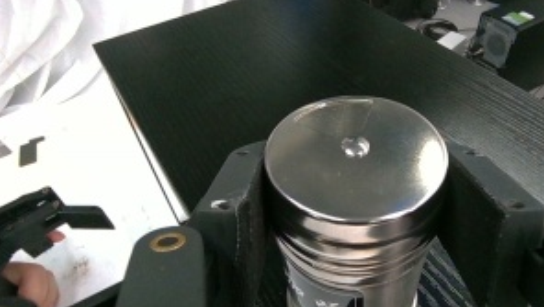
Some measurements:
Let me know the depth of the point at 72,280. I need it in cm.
42.2 centimetres
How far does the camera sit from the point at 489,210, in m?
0.069 metres
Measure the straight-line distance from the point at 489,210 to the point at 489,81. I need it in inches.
7.8 inches
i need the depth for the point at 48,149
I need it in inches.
23.0 inches
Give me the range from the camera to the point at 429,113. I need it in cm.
22.0 centimetres
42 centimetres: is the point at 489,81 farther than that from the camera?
Nope
